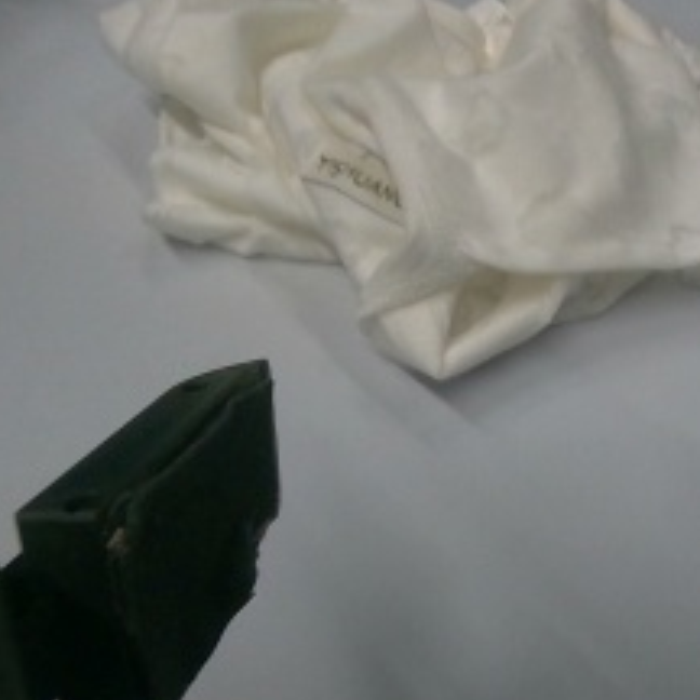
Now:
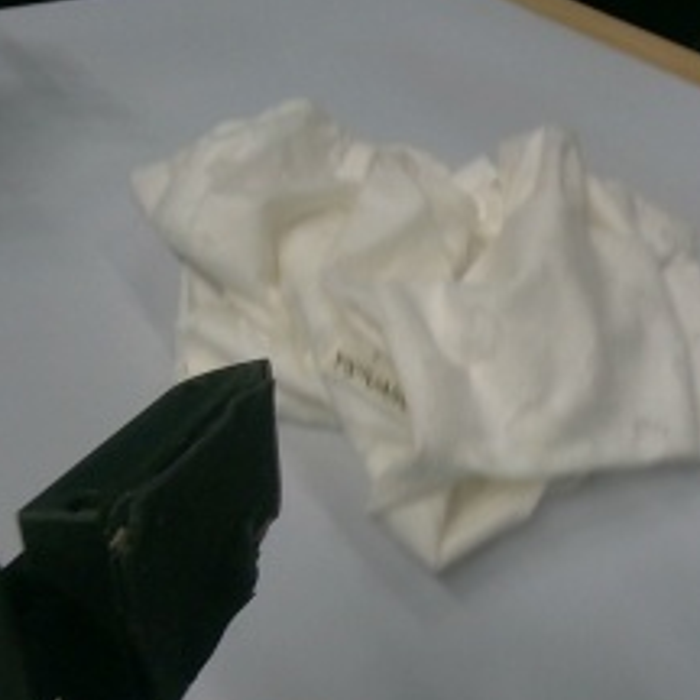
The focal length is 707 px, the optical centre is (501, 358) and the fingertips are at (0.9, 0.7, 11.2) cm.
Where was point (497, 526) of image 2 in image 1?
[511, 332]
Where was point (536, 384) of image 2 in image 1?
[552, 174]
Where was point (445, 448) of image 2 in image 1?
[445, 235]
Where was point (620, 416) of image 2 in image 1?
[654, 218]
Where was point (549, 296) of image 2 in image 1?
[564, 80]
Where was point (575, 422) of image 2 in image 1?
[600, 217]
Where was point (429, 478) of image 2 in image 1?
[427, 268]
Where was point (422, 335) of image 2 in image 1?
[416, 123]
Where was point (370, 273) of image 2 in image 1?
[356, 73]
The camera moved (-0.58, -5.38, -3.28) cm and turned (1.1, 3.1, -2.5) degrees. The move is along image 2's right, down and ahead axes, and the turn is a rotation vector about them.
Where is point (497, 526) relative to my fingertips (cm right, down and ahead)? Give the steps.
In image 1: (511, 332)
Lens distortion: small
Without the rotation = (511, 332) rotated by (-1.1, -3.1, 2.5) degrees = (474, 345)
Parallax in y = 345 - 526 = -181 px
Pixels from centre = 345 - 358 = -13 px
Depth = (focal length × move down - pixels from centre × move ahead) / parallax = (707 × (-5.38) - (-13) × (-3.28)) / (-181) = (-3803.66 - 42.64) / (-181) = -3846.3 / (-181) = 21.3 cm
Right of the camera = (x - centre x) × depth / focal length = (497 - 501) × 21.3 / 707 = -0.1 cm
Down from the camera = (y - centre y) × depth / focal length = (526 - 358) × 21.3 / 707 = 5.1 cm
From the fingertips = (right, down, depth) - fingertips = (-0.1, 5.1, 21.3) - (0.9, 0.7, 11.2) = (-1.0, 4.4, 10.1) cm
Between the fingers? no
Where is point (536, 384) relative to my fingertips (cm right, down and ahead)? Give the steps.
In image 1: (552, 174)
Lens distortion: small
Without the rotation = (552, 174) rotated by (-1.1, -3.1, 2.5) degrees = (521, 190)
Parallax in y = 190 - 384 = -194 px
Pixels from centre = 190 - 358 = -168 px
Depth = (focal length × move down - pixels from centre × move ahead) / parallax = (707 × (-5.38) - (-168) × (-3.28)) / (-194) = (-3803.66 - 551.04) / (-194) = -4354.7 / (-194) = 22.4 cm
Right of the camera = (x - centre x) × depth / focal length = (536 - 501) × 22.4 / 707 = 1.1 cm
Down from the camera = (y - centre y) × depth / focal length = (384 - 358) × 22.4 / 707 = 0.8 cm
From the fingertips = (right, down, depth) - fingertips = (1.1, 0.8, 22.4) - (0.9, 0.7, 11.2) = (0.2, 0.1, 11.2) cm
Between the fingers? no
